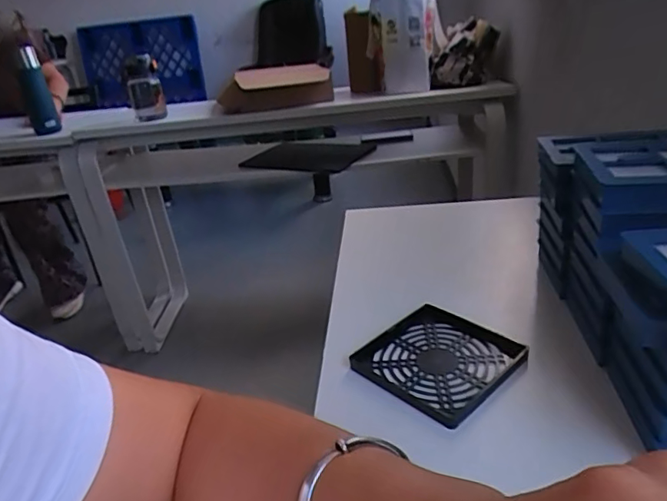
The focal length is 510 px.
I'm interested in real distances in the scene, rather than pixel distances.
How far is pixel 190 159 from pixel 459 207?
1.01 m

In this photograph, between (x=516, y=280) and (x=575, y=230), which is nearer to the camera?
(x=575, y=230)

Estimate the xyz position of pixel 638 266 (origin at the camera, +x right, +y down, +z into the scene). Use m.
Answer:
(0.170, 0.009, 0.282)

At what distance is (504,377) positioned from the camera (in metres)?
0.36

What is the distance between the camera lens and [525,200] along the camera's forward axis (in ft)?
2.02

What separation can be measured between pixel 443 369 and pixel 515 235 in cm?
23.0

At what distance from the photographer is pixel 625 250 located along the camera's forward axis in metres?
0.30

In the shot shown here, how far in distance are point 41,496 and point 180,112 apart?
1.24 metres

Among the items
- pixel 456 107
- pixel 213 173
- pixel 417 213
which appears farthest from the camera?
pixel 213 173

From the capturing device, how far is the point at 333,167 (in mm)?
1306

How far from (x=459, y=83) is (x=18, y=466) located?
1105mm

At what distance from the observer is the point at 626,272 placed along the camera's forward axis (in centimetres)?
30.0

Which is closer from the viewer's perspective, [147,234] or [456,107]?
[456,107]

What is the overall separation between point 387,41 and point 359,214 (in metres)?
0.68

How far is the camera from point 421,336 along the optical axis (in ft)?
1.35

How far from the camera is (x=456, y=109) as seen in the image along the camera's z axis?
1.26 metres

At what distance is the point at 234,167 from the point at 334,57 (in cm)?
135.5

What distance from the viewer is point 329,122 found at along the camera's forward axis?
1.34 metres

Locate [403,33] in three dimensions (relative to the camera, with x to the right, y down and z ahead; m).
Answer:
(0.153, -0.480, 1.120)

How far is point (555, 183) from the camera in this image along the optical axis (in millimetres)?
407

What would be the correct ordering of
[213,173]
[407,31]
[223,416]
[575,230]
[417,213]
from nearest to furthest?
[223,416] → [575,230] → [417,213] → [407,31] → [213,173]

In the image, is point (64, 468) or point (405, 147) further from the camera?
point (405, 147)

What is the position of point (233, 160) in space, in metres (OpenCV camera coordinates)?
(-0.272, -0.243, 1.384)
